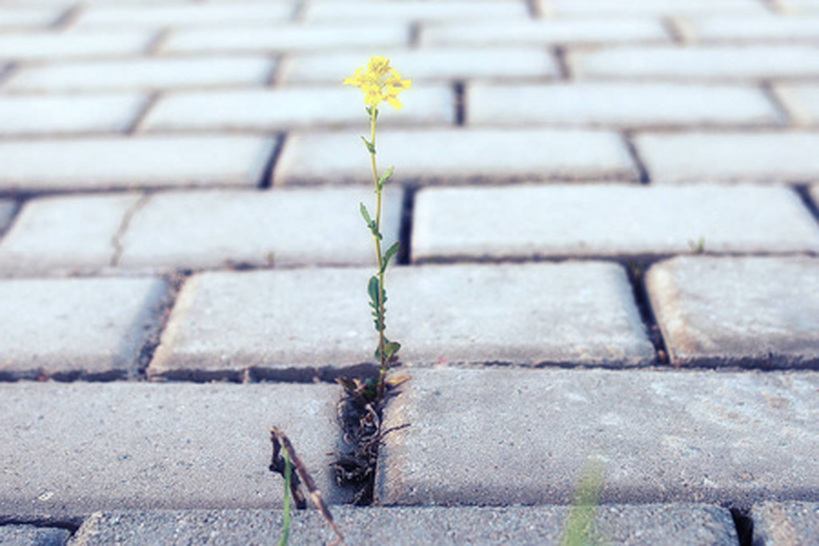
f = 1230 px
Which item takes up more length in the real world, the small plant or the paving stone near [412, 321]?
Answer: The paving stone.
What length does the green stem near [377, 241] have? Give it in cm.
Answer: 11.1 centimetres.
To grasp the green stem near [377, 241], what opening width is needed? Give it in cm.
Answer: 0.2 centimetres.
